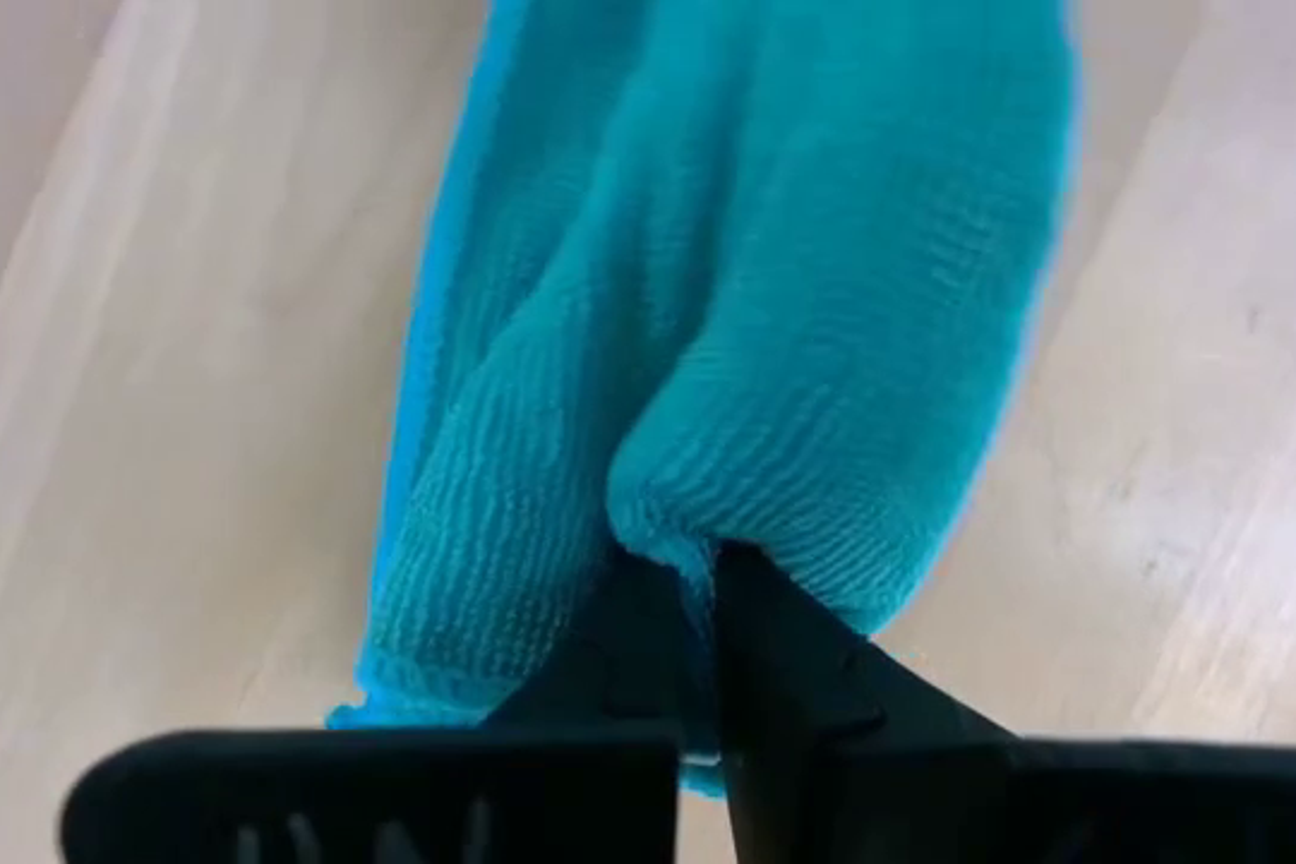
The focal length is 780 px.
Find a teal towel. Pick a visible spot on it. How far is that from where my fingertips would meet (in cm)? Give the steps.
Where the fingertips would meet: pixel (700, 576), depth ≈ 11.0 cm
Teal towel: pixel (742, 231), depth ≈ 10.3 cm
Forward = object depth - fingertip depth = 10.3 - 11.0 = -0.7 cm
Right of the fingertips ≈ 0.5 cm
Down from the fingertips ≈ -4.7 cm
Distance = sqrt(forward^2 + right^2 + down^2) = sqrt((-0.7)^2 + 0.5^2 + (-4.7)^2) = 4.8 cm
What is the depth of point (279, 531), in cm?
9.7
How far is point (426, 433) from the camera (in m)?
0.098
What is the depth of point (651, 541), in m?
0.098
